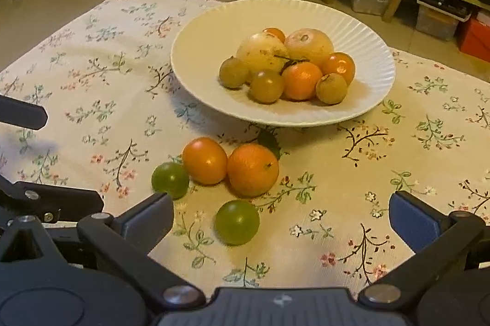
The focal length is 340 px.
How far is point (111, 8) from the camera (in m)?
0.438
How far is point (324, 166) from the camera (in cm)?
26.0
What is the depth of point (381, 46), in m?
0.332
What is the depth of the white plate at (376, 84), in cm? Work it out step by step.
Actual span ≈ 20.5 cm
Edges: (170, 63), (394, 63)
Span in the image = 394 − 170 = 224 px
Depth = focal length × actual span ÷ span in the image = 340 × 20.5 ÷ 224 = 31.1 cm
